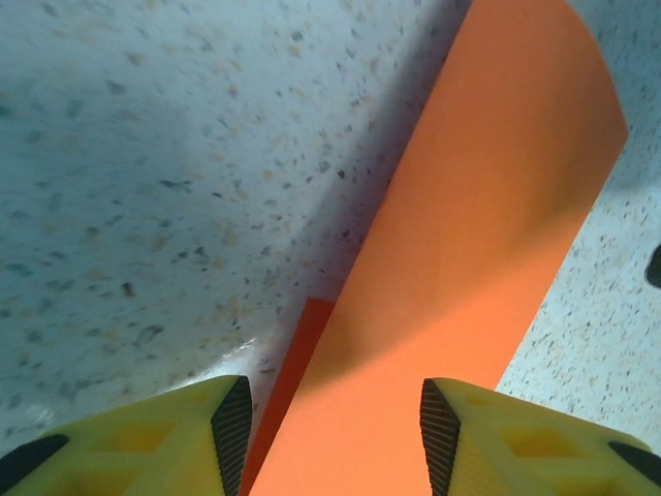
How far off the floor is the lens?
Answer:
Approximately 9.7 cm
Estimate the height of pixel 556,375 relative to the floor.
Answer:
Approximately 0.0 cm
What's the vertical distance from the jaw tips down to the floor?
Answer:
Approximately 2.5 cm
